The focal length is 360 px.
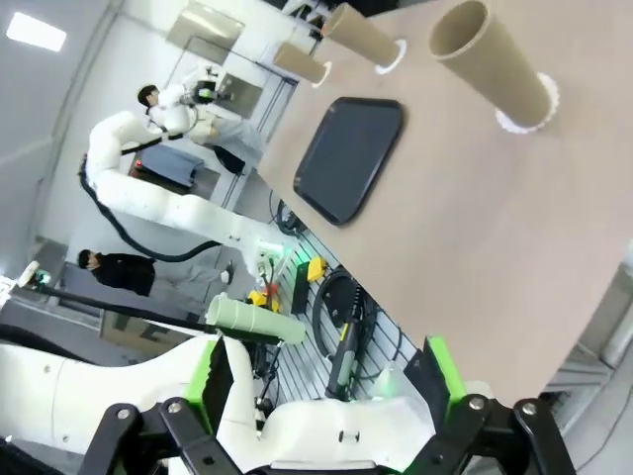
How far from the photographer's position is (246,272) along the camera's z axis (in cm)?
349.7

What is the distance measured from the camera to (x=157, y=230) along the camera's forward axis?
4121mm

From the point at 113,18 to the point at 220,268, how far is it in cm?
331.4

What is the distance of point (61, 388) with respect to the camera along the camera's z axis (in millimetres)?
304

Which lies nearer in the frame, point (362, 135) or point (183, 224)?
point (362, 135)

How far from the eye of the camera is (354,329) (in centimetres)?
71.7

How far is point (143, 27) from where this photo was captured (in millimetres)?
3123

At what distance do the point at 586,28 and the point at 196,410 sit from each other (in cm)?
55.1

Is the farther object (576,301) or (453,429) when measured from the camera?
(576,301)

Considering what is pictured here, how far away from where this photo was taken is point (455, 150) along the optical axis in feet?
1.57

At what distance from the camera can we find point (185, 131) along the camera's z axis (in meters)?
1.23

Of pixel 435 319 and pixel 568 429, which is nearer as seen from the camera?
pixel 435 319

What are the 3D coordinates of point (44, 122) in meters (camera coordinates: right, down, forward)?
(-2.796, -1.257, 2.685)

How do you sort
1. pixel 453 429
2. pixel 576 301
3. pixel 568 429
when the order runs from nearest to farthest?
pixel 453 429 → pixel 576 301 → pixel 568 429

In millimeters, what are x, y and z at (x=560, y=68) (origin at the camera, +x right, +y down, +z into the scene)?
(304, -227, 344)

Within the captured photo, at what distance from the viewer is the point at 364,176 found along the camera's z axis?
0.65 metres

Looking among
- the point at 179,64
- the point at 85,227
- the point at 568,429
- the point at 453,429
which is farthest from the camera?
the point at 85,227

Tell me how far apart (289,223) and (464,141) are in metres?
0.76

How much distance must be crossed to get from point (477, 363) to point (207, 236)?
0.91 m

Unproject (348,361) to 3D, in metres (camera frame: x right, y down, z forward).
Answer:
(0.056, 0.233, 0.703)

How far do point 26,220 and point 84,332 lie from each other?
155.0 centimetres

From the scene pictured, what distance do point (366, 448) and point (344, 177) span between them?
1.640 feet

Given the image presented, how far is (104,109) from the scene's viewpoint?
11.108ft
